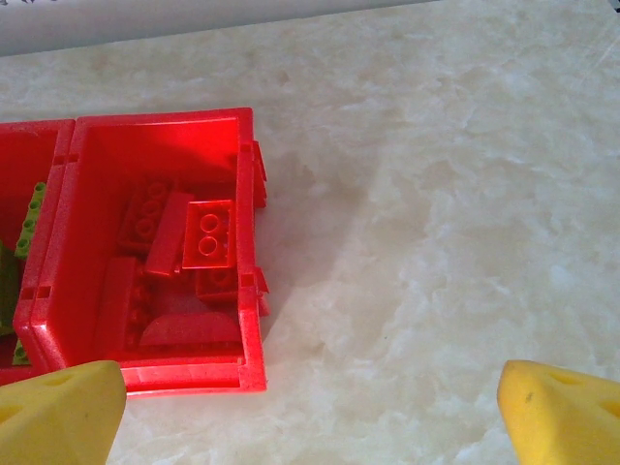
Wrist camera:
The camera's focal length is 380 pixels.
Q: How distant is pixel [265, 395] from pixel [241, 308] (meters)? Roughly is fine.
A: 0.09
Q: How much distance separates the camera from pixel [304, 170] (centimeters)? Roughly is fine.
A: 33
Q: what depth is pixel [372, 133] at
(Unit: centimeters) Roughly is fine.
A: 35
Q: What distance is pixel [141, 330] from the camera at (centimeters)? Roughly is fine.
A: 25
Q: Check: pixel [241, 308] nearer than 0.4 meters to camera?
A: yes
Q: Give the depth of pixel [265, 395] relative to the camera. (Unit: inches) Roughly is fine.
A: 10
